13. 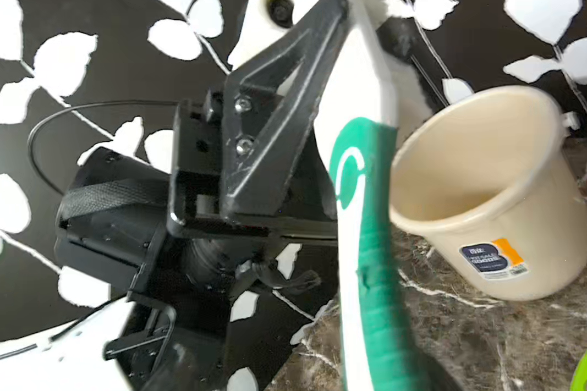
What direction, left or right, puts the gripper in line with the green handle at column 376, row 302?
Right
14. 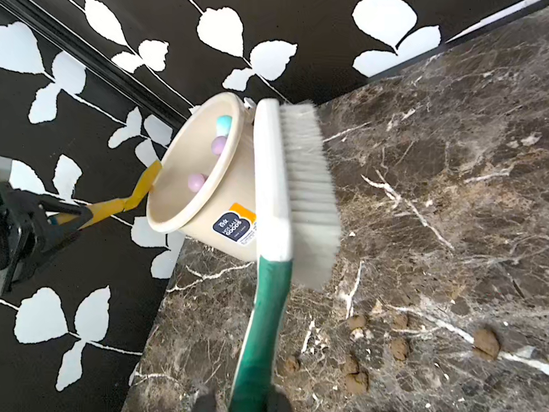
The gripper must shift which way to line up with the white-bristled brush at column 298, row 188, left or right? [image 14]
Right
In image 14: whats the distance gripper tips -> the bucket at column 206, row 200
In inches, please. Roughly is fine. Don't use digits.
Fourteen inches
